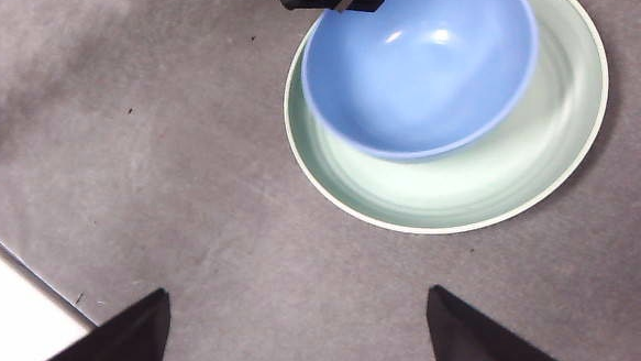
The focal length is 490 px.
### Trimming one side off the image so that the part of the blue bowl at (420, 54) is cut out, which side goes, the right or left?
Right.

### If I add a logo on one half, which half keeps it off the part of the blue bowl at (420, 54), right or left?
Left.

